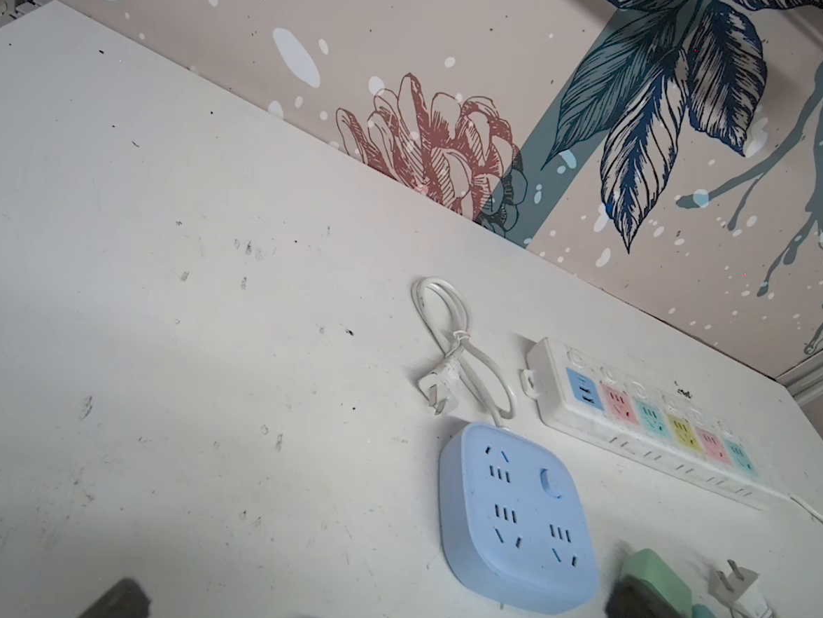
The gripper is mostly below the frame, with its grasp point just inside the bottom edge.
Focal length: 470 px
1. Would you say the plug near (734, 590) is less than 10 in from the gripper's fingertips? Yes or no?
no
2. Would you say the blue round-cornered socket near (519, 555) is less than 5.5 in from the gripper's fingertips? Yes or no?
no
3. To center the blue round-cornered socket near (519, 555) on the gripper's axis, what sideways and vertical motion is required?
3.3 in to the right / 5.5 in down
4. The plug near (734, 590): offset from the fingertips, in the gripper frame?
11.0 in to the right / 9.5 in down / 6.9 in forward
